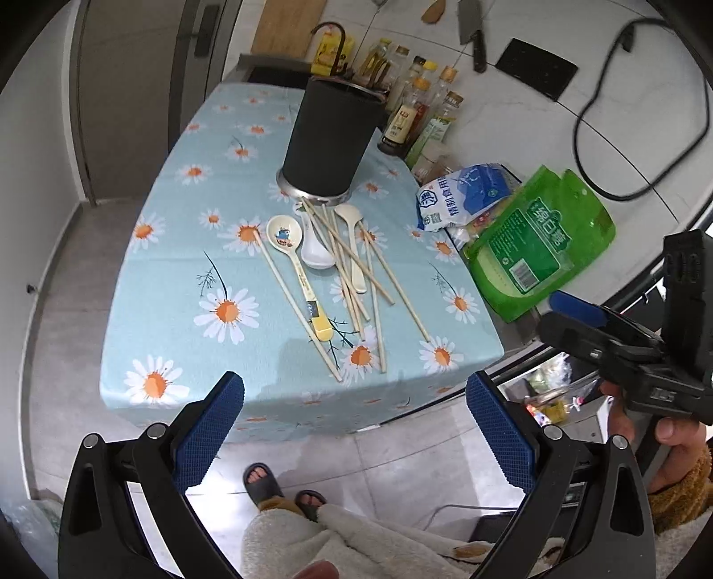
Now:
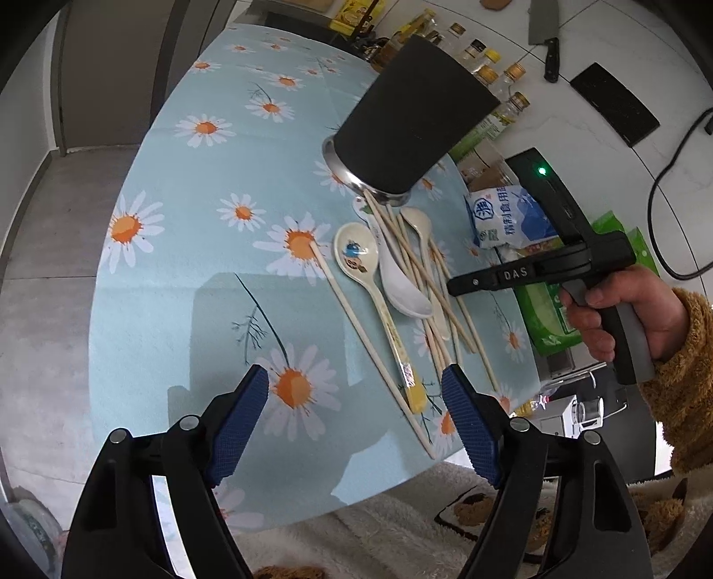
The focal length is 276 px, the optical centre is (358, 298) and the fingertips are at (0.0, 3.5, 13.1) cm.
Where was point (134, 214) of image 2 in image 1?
[149, 224]
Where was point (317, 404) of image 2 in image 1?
[241, 322]
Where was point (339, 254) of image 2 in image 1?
[271, 237]
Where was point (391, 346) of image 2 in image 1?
[302, 290]
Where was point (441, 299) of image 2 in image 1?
[361, 265]
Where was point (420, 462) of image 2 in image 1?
[326, 380]
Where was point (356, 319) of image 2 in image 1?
[278, 273]
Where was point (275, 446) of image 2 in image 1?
[208, 344]
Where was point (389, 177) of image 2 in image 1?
[318, 184]
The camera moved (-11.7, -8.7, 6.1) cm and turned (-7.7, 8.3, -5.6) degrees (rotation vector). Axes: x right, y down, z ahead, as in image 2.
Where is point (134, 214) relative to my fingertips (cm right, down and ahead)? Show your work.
Match in image 1: (149, 224)
Lens distortion: too large to triangulate
Depth ≈ 13.8 cm
Right of the camera ≈ -15.6 cm
Down from the camera ≈ -5.8 cm
From the fingertips = (right, down, depth) − fingertips = (-15.6, -5.8, 13.8) − (0.0, 3.5, 13.1) = (-15.6, -9.3, 0.7) cm
Would the fingertips close on that exact spot? no
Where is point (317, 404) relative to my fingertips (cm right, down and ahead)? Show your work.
Match in image 1: (241, 322)
Lens distortion: small
Corrected for the turn = (241, 322) rotated by (7.7, -8.3, 5.6) degrees = (190, 271)
Parallax in y = 271 − 404 = -133 px
Pixels from centre = 271 − 298 = -27 px
Depth = (focal length × move down − pixels from centre × move ahead) / parallax = (276 × (-8.7) − (-27) × 6.1) / (-133) = (-2401.2 − (-164.7)) / (-133) = -2236.5 / (-133) = 16.8 cm
Right of the camera ≈ -2.6 cm
Down from the camera ≈ 6.9 cm
From the fingertips = (right, down, depth) − fingertips = (-2.6, 6.9, 16.8) − (0.0, 3.5, 13.1) = (-2.6, 3.4, 3.7) cm
Would the fingertips close on that exact spot? no
